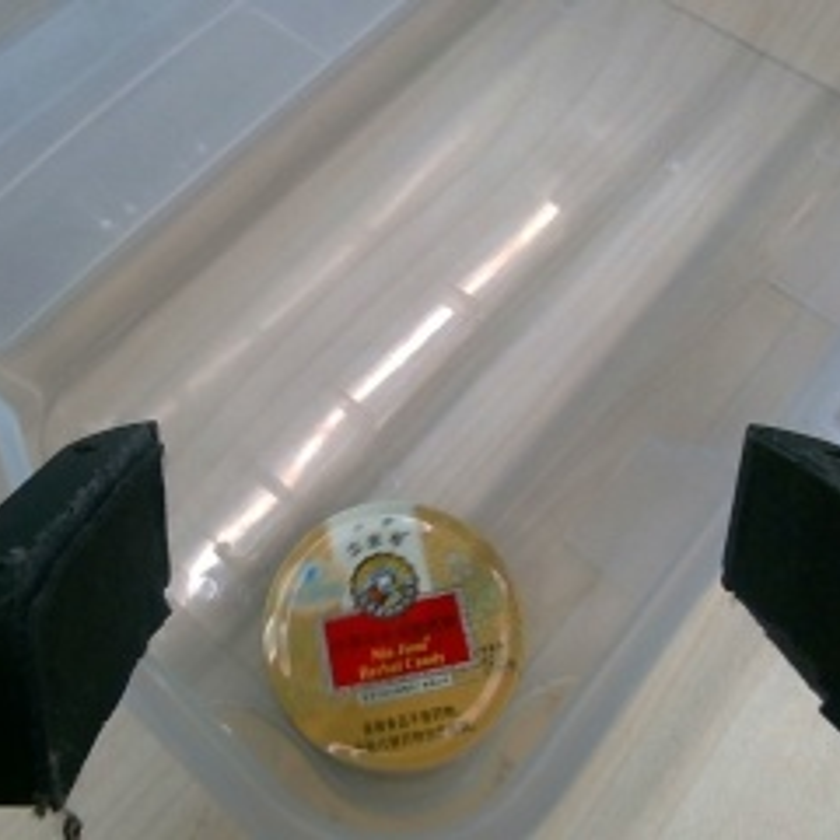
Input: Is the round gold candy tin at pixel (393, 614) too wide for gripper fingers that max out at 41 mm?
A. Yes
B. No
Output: A. Yes
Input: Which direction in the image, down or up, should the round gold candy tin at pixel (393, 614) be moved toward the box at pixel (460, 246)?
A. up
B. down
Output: A. up
